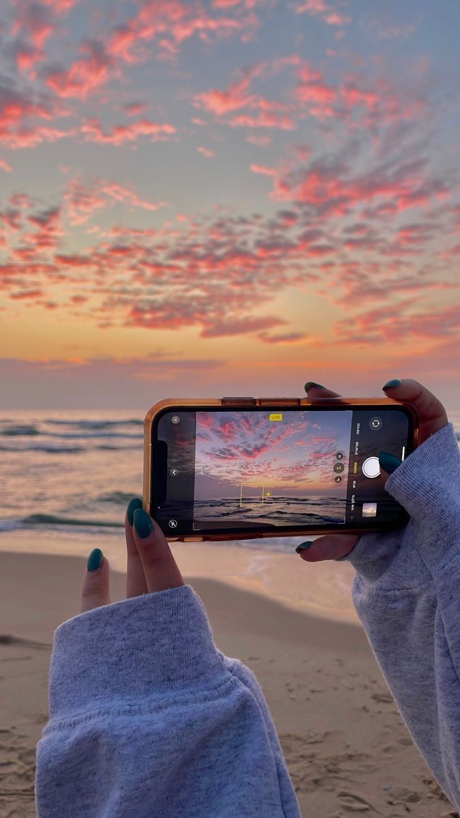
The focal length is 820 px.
point-to-point distance the orange phone case at column 253, row 405–the smartphone at column 273, row 466:
43 millimetres
the smartphone observed depth:
508 millimetres
the point at column 313, row 514 to the point at column 182, row 686 straight line:
170 millimetres
the point at column 313, row 514 or the point at column 182, row 686 farther away:
The point at column 313, row 514
